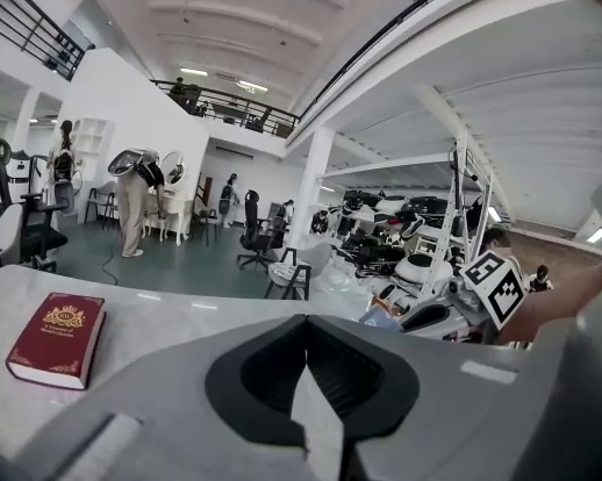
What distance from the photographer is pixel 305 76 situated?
16.152 ft

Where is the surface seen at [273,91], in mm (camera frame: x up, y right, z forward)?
(6558, -1245, 6191)

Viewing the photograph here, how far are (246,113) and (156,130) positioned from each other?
273.4 cm

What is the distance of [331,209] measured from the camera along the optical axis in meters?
1.76

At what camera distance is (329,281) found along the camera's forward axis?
7.411ft

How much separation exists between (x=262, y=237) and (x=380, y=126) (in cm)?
256.6

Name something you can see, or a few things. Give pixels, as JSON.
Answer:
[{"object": "red book", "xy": [56, 338]}]

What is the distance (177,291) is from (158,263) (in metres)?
0.71

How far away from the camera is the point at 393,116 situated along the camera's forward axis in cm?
195.2

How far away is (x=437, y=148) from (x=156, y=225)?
202.91 inches

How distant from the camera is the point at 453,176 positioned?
724mm

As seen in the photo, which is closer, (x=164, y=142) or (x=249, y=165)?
(x=164, y=142)

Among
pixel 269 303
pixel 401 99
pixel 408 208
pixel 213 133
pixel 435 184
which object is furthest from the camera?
pixel 213 133

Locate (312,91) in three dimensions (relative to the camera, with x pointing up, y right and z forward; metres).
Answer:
(5.160, 0.358, 4.885)

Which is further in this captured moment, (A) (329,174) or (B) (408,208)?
(A) (329,174)

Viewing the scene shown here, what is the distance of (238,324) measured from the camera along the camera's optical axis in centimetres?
46.7

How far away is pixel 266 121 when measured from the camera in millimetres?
4719

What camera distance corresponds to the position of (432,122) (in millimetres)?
1723
